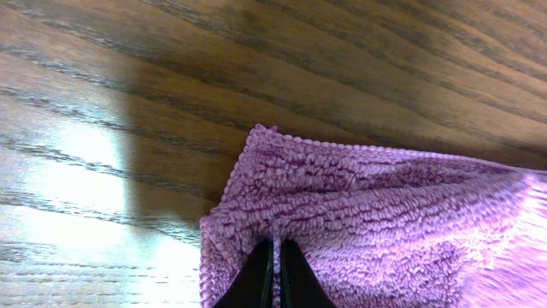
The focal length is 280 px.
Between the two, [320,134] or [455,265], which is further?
[455,265]

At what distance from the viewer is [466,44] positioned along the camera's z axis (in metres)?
0.091

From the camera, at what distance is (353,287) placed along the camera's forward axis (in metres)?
0.109

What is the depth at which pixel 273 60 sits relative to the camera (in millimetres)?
77

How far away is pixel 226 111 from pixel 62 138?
1.67 inches

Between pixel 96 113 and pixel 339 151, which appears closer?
pixel 96 113

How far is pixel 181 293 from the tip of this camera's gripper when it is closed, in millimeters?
36

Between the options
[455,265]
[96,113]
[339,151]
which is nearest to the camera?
[96,113]

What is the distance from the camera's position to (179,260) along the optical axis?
0.305ft

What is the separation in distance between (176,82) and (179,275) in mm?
65

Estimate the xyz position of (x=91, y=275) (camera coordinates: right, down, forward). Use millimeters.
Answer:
(-58, 38, 87)

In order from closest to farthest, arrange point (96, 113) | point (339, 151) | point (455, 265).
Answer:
point (96, 113) < point (339, 151) < point (455, 265)

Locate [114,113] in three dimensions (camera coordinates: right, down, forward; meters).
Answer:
(-0.042, -0.011, 0.072)

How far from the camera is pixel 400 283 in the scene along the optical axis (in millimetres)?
114

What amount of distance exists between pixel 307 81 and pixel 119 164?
0.191 ft

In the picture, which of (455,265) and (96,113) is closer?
(96,113)

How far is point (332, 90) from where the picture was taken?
0.085 m

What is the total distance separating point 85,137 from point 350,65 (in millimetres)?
76

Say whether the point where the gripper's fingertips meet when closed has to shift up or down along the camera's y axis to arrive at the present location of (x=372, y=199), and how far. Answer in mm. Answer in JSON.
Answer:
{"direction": "up", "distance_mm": 18}

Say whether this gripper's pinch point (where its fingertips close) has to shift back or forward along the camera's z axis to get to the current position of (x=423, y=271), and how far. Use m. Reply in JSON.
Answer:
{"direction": "forward", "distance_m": 0.020}

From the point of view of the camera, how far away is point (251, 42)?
0.243 ft

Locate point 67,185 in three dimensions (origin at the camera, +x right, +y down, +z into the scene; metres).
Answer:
(-0.057, 0.008, 0.075)

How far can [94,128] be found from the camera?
7.2 centimetres

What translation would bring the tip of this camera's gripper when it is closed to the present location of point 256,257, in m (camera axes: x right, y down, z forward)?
(-0.004, -0.005, -0.019)

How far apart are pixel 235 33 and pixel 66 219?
0.071m

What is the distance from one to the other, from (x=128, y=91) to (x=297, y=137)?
0.049 meters

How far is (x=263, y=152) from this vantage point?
8.6cm
